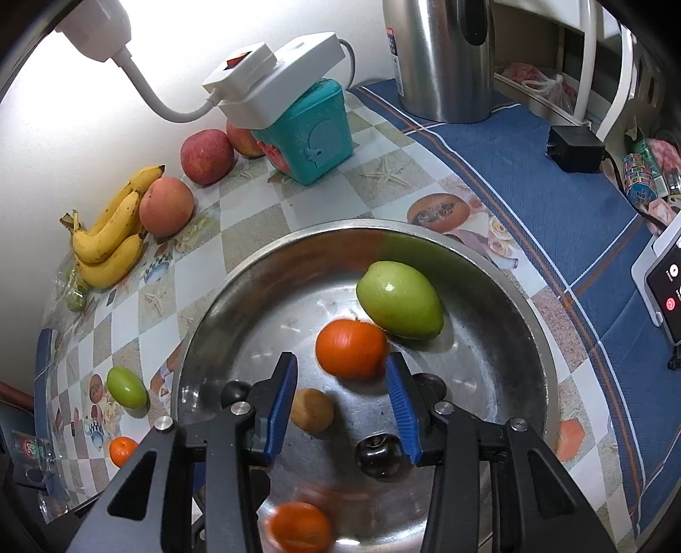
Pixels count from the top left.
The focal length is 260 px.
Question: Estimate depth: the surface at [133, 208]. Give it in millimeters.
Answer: Estimated at 237 mm.

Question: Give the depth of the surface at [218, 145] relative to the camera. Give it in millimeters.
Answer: Roughly 254 mm from the viewpoint.

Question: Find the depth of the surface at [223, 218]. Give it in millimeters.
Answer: Its depth is about 246 mm.

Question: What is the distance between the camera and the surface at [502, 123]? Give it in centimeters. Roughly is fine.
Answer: The surface at [502, 123] sits about 22 cm away.

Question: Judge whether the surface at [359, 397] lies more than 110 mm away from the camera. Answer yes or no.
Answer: Yes.

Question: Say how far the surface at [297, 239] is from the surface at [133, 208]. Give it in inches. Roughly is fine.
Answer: Just about 10 in.

